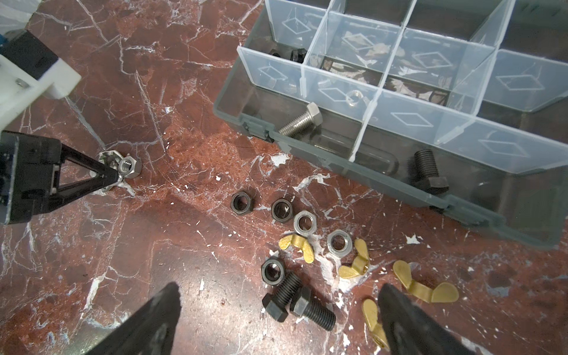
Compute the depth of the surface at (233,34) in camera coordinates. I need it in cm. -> 28.7
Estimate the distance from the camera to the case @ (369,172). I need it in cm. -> 17.0
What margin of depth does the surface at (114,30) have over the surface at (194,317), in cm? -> 11.4
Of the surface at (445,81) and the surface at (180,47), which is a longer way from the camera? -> surface at (180,47)
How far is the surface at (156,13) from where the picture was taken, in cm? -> 32.2
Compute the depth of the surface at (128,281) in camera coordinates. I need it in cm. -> 23.8
